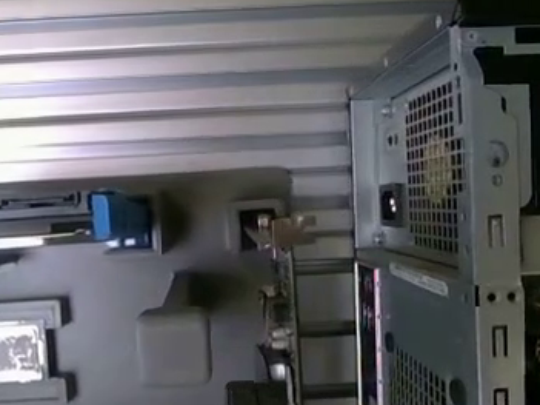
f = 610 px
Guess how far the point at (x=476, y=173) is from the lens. The point at (x=476, y=173) sits about 216mm away.
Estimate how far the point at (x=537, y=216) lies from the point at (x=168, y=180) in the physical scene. Approximately 211mm.
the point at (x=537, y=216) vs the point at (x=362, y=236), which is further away The point at (x=362, y=236) is the farther one.
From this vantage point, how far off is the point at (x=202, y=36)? Depth: 376mm.
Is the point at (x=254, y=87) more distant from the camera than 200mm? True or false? true
